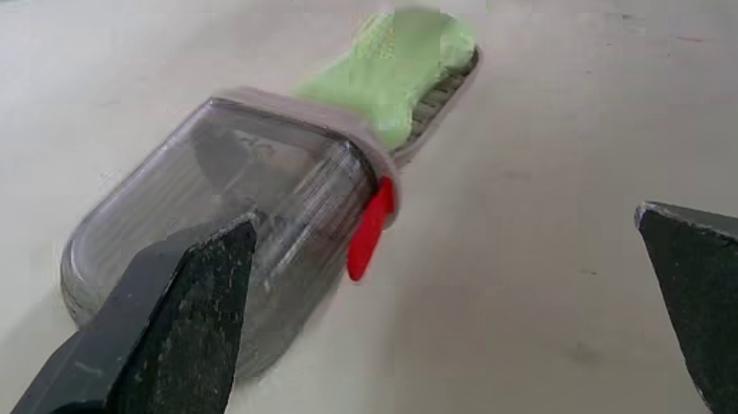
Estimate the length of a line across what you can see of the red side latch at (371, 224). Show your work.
Physical size ~ 3.0 cm
Edges: (349, 275), (391, 181)
Size in the image = sqrt((391 - 349)**2 + (275 - 181)**2) = 103 px
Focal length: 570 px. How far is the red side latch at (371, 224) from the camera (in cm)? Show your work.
Depth = focal length * physical size / size in the image = 570 * 3.0 / 103 = 16.6 cm
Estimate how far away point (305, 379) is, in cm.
15.2
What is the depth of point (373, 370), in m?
0.152
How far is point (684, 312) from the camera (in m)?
0.088
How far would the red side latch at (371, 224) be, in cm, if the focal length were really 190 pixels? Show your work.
Depth = focal length * physical size / size in the image = 190 * 3.0 / 103 = 5.5 cm
